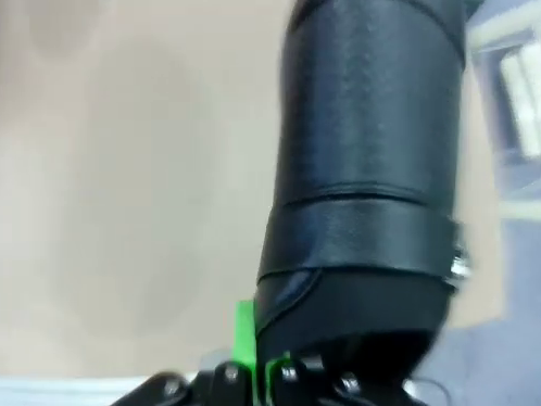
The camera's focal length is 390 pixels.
Subtracting the depth of the point at x=108, y=279 from that of the point at x=503, y=345 gives 91.9 cm.
The photo places the point at x=66, y=168 at a depth of 35.1 cm.
The point at x=125, y=275 is at a depth of 36.4 cm.
